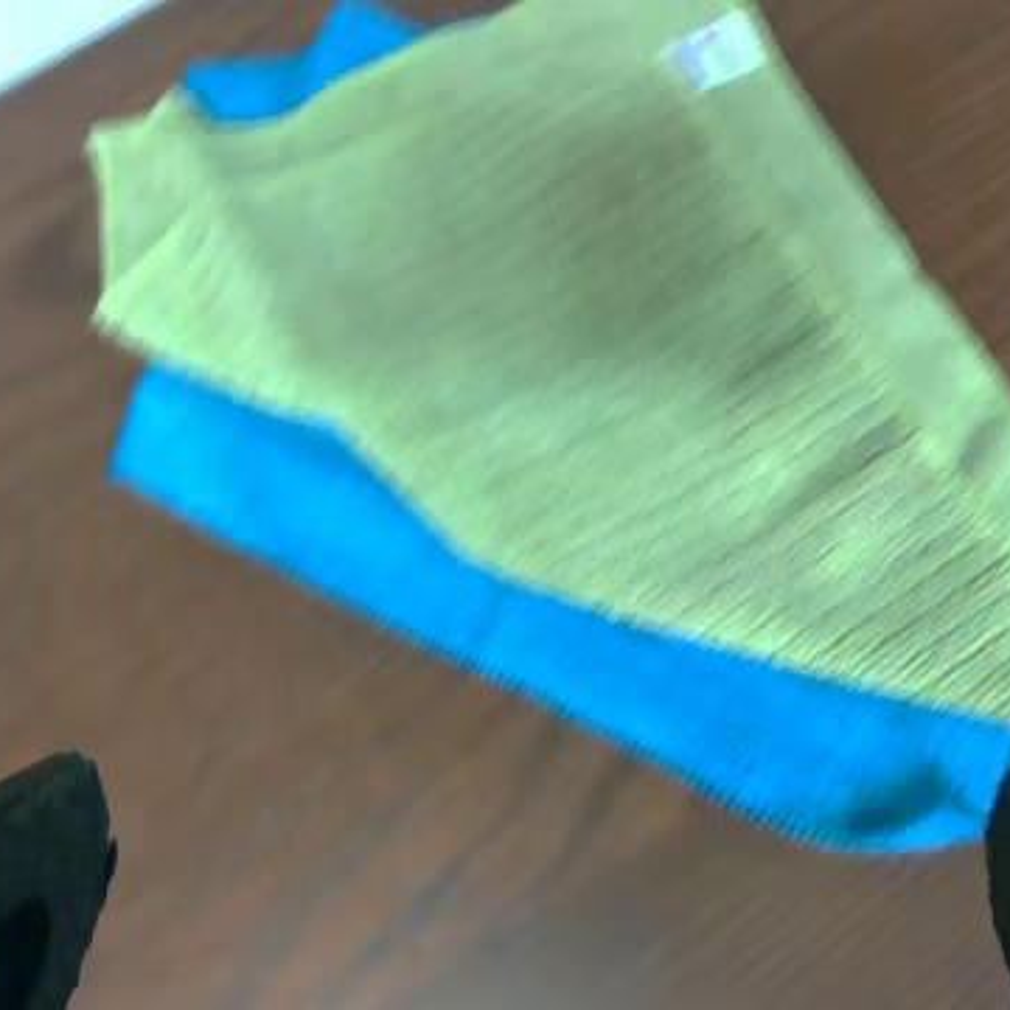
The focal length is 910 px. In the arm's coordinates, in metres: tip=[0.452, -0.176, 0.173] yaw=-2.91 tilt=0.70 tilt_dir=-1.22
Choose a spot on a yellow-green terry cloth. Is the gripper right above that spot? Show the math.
Yellow-green terry cloth: pixel (542, 265)
Spot straight below the gripper: (602, 781)
Error right in the image ≈ -0.017 m
Error up in the image ≈ 0.155 m
Image right, in the arm's axes = (cos(yaw), sin(yaw)) = (cos(-2.91), sin(-2.91)) = (-0.973, -0.230)
Image up, in the arm's axes = (-sin(yaw), cos(yaw)) = (0.230, -0.973)
Move = error right × image right + error up × image up = -0.017 × (-0.973, -0.230) + 0.155 × (0.230, -0.973) = (0.052, -0.147) m
New position = tip + move = (0.452, -0.176) + (0.052, -0.147) = (0.504, -0.323) m
Distance to move = √(0.052² + (-0.147)²) = 0.156 m
Lined up (within 0.02 m)? 0.156 ≥ 0.02, so no
